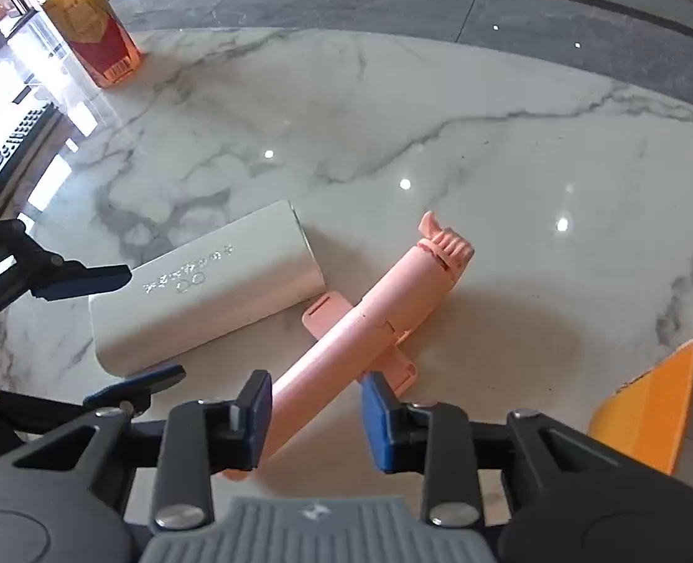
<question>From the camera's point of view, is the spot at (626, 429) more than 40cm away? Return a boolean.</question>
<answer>False</answer>
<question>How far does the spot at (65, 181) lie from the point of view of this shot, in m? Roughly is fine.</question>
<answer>0.40m</answer>
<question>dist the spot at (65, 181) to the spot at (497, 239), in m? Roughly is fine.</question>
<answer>0.40m</answer>
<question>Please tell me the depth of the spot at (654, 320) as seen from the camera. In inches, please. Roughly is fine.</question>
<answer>9in</answer>
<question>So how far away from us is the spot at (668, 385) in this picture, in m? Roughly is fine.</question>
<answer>0.14m</answer>
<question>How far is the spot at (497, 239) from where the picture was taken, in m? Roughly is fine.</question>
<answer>0.28m</answer>
